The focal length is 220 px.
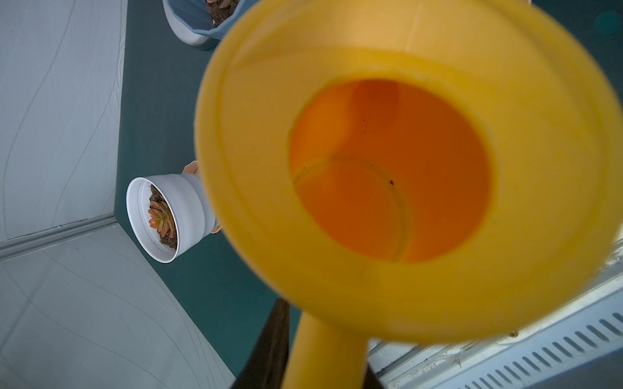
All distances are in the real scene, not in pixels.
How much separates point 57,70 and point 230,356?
0.687 meters

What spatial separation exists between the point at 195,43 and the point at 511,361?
0.581 metres

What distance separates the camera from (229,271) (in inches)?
18.22

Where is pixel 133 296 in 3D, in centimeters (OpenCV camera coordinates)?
(-48.9, 28.2, 60.9)

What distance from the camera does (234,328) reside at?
0.505m

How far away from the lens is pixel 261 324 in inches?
17.78

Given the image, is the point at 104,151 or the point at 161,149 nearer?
the point at 161,149

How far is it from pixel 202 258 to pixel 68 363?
1.126ft

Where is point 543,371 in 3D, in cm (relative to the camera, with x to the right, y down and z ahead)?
(24.8, 18.1, 22.9)

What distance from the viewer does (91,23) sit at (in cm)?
42.0

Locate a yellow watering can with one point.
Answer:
(387, 168)

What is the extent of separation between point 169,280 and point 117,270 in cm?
16.7

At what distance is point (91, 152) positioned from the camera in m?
0.560

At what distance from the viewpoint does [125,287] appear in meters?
0.615

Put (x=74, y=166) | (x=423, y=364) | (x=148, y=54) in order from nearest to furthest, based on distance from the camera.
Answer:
1. (x=423, y=364)
2. (x=148, y=54)
3. (x=74, y=166)

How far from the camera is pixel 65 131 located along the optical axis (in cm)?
49.5

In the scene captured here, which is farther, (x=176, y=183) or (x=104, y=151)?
(x=104, y=151)

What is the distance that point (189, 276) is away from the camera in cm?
55.2
